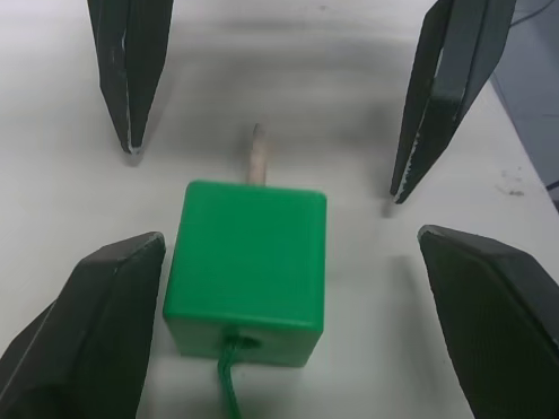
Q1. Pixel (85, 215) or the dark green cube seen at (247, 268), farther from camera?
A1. pixel (85, 215)

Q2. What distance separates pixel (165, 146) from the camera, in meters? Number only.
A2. 0.129

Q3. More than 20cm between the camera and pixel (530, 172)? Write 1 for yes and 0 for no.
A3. 0

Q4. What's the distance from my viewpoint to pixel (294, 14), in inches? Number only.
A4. 6.7

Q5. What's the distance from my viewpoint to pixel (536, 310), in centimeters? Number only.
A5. 6.5

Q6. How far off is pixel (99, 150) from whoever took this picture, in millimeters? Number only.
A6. 126

